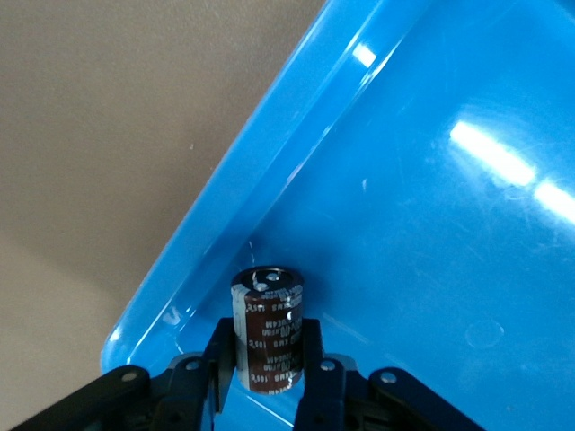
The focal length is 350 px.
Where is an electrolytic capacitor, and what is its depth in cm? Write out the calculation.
Location: (267, 328)
Opposite edges: (267, 266), (267, 394)
Size in the image = 394 - 266 = 128 px
Physical size ≈ 5.2 cm
Depth = focal length * physical size / size in the image = 350 * 5.2 / 128 = 14.2 cm
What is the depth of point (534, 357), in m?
0.16
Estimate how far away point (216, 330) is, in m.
0.15
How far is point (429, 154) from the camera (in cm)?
13.3
